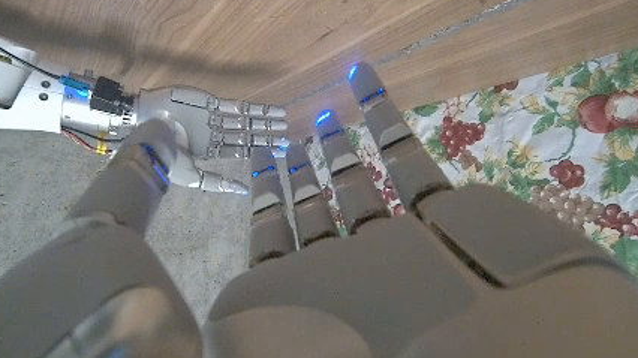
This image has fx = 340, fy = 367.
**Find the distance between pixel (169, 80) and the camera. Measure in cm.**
55.2

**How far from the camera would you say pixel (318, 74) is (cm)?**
54.7

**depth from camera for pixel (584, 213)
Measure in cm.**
52.5

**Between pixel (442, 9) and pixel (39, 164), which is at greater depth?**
pixel (39, 164)

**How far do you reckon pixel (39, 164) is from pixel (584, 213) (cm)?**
102.7

